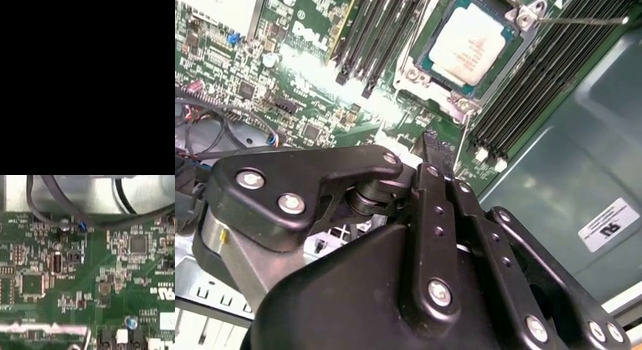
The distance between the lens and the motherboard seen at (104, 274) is 25 centimetres.
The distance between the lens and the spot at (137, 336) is 24 centimetres.
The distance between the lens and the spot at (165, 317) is 26 centimetres.
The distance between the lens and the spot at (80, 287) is 25 centimetres.
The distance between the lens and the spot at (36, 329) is 25 centimetres.
